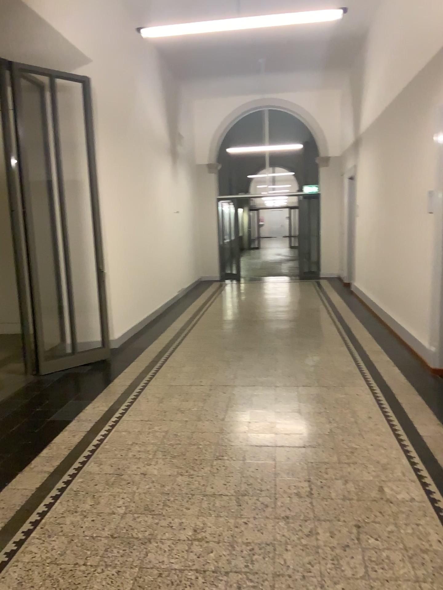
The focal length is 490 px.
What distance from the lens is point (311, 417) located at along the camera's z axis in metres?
3.74

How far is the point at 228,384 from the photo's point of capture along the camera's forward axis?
14.8 ft

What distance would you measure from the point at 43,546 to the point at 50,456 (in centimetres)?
94

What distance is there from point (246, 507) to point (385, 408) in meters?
1.71

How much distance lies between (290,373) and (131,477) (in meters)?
2.22

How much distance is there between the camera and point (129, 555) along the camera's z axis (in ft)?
7.45

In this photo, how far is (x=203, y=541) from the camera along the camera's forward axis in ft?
7.68

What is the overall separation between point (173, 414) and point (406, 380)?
6.98 ft

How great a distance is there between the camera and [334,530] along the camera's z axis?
7.82 feet

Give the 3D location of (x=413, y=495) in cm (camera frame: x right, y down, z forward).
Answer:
(105, 113, 266)

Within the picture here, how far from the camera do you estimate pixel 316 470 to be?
295cm

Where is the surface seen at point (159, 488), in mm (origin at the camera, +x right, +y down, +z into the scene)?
(-352, 1151, 2814)

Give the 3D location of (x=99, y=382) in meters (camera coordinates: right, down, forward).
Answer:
(-1.17, 0.91, 4.71)

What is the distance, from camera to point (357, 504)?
2590 millimetres

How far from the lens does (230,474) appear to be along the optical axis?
293 cm

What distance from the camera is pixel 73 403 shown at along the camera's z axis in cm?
419
